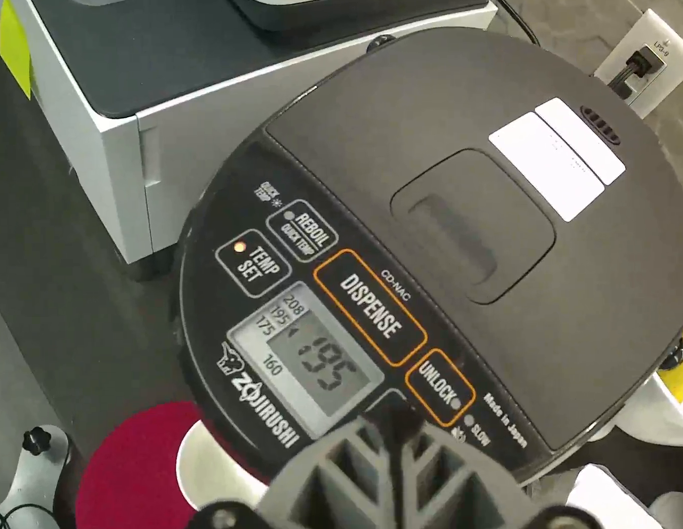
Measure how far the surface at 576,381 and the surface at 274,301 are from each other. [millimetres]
roughly 118 mm
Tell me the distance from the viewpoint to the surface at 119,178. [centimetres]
The surface at 119,178 sits about 35 cm away.
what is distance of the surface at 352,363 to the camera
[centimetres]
The surface at 352,363 sits about 16 cm away.
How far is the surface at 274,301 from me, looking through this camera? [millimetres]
Depth: 166 mm.
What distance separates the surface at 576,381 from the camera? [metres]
Its depth is about 0.18 m.
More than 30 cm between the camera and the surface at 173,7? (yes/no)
Yes
